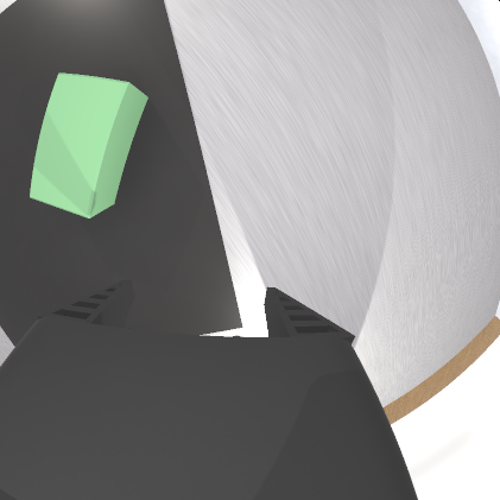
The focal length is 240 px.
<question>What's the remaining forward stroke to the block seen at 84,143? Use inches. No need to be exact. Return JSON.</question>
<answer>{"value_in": 1}</answer>
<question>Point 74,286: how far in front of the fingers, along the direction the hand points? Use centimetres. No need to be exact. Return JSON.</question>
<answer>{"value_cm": 7}</answer>
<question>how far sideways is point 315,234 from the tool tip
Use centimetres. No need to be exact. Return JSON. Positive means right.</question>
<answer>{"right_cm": 9}</answer>
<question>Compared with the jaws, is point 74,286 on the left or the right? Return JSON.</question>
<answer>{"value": "left"}</answer>
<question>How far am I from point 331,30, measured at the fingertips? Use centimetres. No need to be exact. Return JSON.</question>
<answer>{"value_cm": 23}</answer>
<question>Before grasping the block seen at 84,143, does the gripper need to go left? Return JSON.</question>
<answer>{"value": true}</answer>
